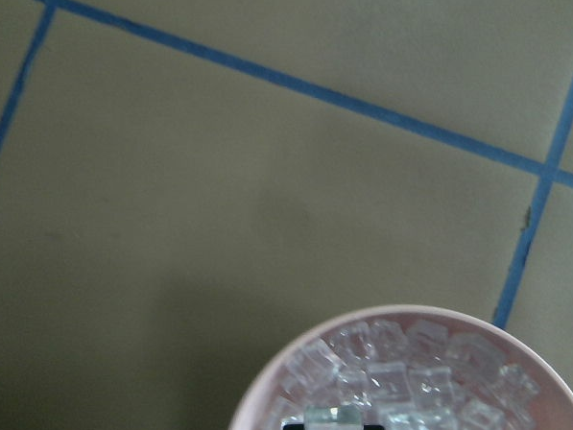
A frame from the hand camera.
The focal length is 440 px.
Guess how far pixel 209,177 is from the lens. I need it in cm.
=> 34.2 cm
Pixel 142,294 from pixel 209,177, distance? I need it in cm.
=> 10.3 cm
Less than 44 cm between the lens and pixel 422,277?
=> Yes
